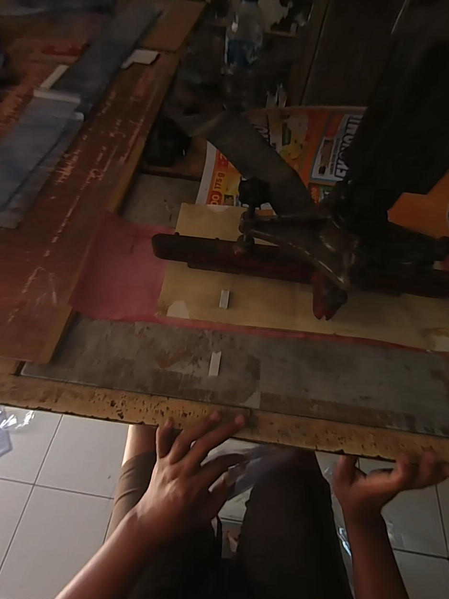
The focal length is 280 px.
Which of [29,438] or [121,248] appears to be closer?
[121,248]

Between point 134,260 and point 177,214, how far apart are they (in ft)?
0.418

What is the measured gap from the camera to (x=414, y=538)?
1.061 metres

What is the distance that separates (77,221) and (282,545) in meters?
0.658

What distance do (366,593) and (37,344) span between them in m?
0.549

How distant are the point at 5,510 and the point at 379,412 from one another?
1325 mm

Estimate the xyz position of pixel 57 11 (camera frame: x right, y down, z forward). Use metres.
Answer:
(-0.515, -0.887, 0.872)

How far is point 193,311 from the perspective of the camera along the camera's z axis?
0.411 m

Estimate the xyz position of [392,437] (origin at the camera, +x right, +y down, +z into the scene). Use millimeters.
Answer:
(210, 172, 352)

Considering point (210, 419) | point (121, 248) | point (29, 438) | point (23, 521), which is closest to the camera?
point (210, 419)

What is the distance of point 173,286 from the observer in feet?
1.403

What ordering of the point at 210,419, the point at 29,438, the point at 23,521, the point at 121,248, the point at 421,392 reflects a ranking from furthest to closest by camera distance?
1. the point at 29,438
2. the point at 23,521
3. the point at 121,248
4. the point at 421,392
5. the point at 210,419

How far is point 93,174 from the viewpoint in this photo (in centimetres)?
52.4

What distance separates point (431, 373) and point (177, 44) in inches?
38.51

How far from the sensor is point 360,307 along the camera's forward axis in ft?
1.356

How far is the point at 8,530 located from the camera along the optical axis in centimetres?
98.6

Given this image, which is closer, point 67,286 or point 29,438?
point 67,286

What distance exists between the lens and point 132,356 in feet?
1.222

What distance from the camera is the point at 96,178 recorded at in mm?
518

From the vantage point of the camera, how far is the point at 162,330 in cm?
39.6

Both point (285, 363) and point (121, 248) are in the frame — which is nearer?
point (285, 363)

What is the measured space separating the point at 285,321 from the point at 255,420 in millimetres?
141

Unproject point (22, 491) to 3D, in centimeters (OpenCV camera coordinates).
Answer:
(-73.9, 70.4, 103.5)
